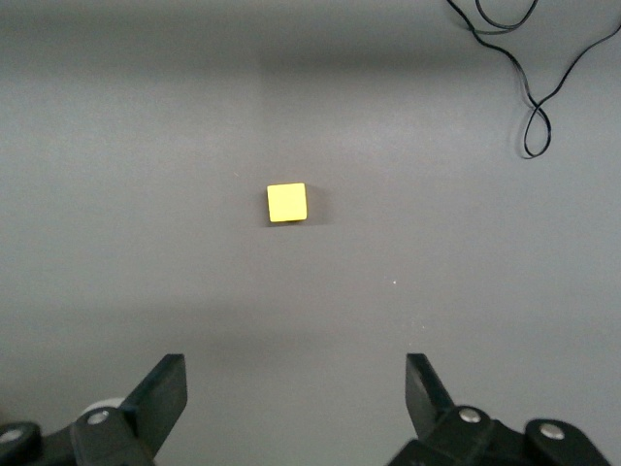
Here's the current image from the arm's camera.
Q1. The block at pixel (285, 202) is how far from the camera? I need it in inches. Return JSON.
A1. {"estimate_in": 20.0}

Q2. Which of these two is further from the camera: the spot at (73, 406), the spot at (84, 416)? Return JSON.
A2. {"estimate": "spot at (73, 406)"}

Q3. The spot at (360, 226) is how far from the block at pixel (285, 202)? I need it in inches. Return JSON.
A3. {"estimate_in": 5.0}

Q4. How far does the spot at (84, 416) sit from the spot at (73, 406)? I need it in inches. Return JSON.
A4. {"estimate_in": 24.8}

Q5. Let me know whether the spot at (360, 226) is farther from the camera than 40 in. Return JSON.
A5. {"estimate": false}

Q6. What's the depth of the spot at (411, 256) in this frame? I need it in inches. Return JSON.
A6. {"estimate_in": 22.5}

